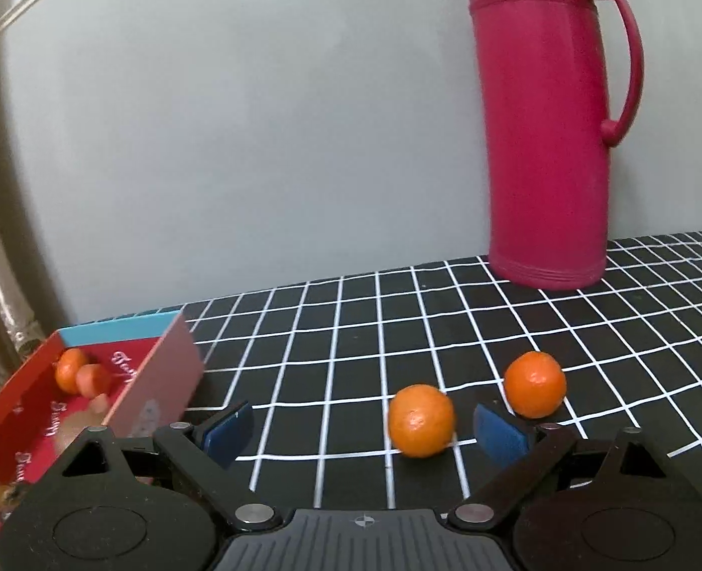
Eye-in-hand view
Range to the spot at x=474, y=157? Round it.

About 39 cm

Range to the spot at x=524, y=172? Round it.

About 30 cm

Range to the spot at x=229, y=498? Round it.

About 6 cm

